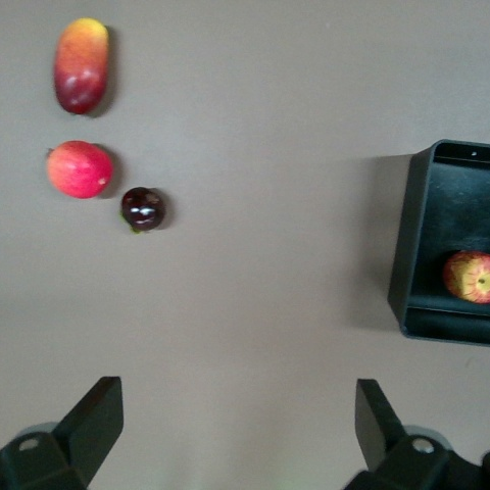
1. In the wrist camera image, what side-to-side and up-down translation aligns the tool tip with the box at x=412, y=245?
19.3 centimetres to the right, 3.9 centimetres up
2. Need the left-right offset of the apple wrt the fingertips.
28.5 centimetres to the right
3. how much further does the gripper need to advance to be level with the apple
Approx. 34.7 centimetres
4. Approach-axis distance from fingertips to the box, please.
Approx. 32.5 centimetres
